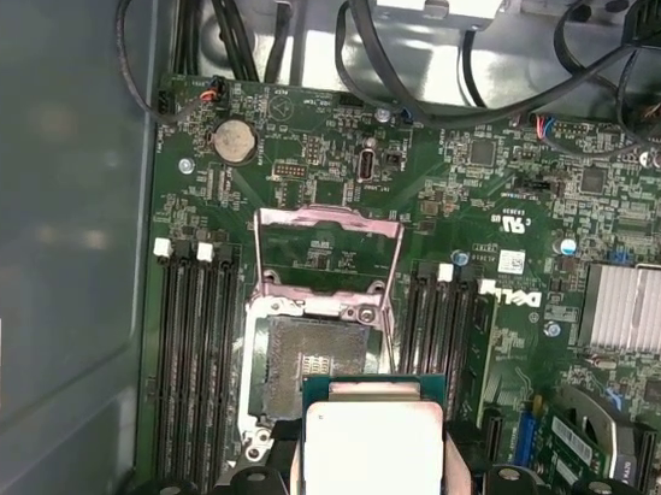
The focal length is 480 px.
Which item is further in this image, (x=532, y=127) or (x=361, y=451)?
(x=532, y=127)

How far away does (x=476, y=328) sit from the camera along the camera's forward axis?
0.231m

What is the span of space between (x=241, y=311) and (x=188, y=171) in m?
0.076

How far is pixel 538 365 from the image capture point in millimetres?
248

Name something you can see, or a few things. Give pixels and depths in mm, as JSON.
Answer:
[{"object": "shiny silver-grey square cpu", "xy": [372, 465], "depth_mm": 142}, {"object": "grey metal case wall", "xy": [48, 201], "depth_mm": 163}]

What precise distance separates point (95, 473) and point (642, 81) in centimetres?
33.7

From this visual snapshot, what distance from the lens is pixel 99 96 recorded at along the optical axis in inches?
7.42

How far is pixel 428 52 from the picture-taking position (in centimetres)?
24.9

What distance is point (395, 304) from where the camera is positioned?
0.247 metres

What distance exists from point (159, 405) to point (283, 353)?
0.235 ft

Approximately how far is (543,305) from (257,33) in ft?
0.683

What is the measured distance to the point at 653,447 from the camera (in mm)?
246

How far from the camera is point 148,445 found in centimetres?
25.6

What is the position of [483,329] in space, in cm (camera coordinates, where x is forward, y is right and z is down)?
(22.2, 7.2, 3.9)

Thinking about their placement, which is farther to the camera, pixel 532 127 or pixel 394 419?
pixel 532 127

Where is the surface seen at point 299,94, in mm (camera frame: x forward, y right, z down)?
(240, -15, -76)

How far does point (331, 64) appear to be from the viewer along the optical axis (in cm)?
25.1

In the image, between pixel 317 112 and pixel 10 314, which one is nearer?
pixel 10 314
